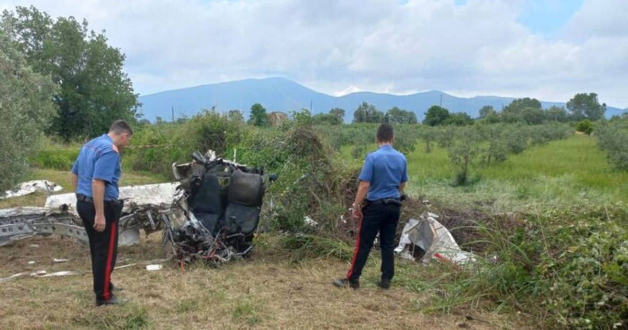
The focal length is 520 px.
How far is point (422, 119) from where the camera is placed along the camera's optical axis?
5338 cm

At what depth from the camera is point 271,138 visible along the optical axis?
8562 mm

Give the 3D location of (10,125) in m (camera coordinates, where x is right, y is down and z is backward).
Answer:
(-4.41, -0.57, -7.63)

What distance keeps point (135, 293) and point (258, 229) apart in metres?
2.20

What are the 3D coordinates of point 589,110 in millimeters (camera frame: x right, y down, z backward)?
(35718, -7021, -68000)

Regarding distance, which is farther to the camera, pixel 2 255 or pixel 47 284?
pixel 2 255

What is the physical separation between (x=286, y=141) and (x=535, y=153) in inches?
672

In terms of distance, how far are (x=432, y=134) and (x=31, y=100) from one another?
886 inches

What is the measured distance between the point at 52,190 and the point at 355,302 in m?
8.97

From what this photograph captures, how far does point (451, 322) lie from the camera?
4.82 meters

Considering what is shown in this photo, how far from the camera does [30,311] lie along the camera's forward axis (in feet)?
15.6

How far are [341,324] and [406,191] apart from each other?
7.12 m

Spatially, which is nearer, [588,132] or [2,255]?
[2,255]

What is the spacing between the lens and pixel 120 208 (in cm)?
485

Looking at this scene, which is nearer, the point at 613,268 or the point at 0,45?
the point at 613,268

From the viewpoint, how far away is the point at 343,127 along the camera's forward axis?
34.8 metres

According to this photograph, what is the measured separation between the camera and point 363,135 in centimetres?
2589

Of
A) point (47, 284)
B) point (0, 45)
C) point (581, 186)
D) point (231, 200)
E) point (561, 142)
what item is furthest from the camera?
point (561, 142)

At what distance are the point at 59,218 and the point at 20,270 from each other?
3.12ft

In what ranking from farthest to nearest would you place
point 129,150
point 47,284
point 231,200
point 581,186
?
point 129,150 → point 581,186 → point 231,200 → point 47,284

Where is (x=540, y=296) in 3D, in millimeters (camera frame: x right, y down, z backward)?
(2127, 1232, -4930)

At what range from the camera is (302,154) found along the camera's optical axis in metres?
7.75

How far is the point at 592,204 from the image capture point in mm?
6164
